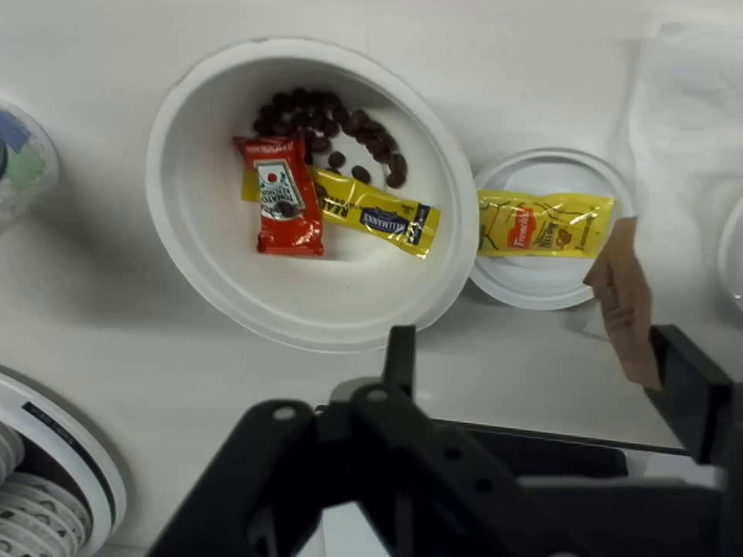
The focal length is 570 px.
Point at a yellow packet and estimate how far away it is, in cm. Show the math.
Pixel: (547, 224)
Edge pixels: (545, 256), (546, 195)
Size in pixels = √((546 − 545)² + (256 − 195)²) = 61 px
Physical size ≈ 3.2 cm
Depth = focal length × physical size / size in pixels = 570 × 3.2 / 61 = 29.9 cm
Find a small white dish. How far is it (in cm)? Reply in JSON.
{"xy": [547, 287], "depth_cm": 30.0}
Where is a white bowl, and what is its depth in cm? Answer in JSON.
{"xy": [352, 298], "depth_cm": 29.9}
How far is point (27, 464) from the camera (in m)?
0.43
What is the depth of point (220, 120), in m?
0.26
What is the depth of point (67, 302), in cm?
37.1
